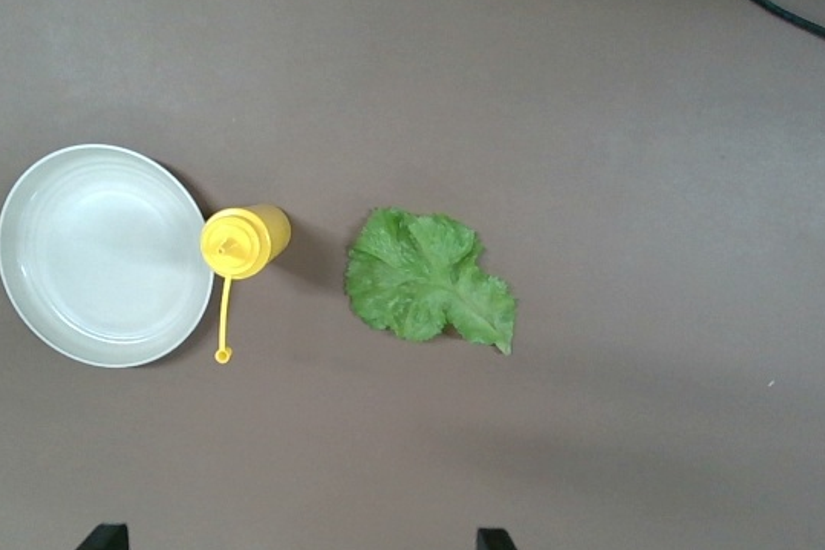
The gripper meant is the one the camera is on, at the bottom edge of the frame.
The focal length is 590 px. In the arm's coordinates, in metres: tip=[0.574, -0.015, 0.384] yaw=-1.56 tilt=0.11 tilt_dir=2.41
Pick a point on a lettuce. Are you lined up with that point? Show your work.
Lettuce: at (427, 278)
Where the gripper would land: (362, 309)
Gap right in the picture ≈ 0.057 m
Gap up in the picture ≈ 0.028 m
Picture right, in the arm's axes = (cos(yaw), sin(yaw)) = (cos(-1.56), sin(-1.56)) = (0.011, -1.000)
Picture up, in the arm's axes = (-sin(yaw), cos(yaw)) = (1.000, 0.011)
Move = gap right · picture right + gap up · picture up = 0.057 · (0.011, -1.000) + 0.028 · (1.000, 0.011) = (0.029, -0.057) m
New position = tip + move = (0.574, -0.015) + (0.029, -0.057) = (0.603, -0.072) m
Distance to move = √(0.029² + (-0.057)²) = 0.064 m
Lined up (within 0.02 m)? 0.064 ≥ 0.02, so no
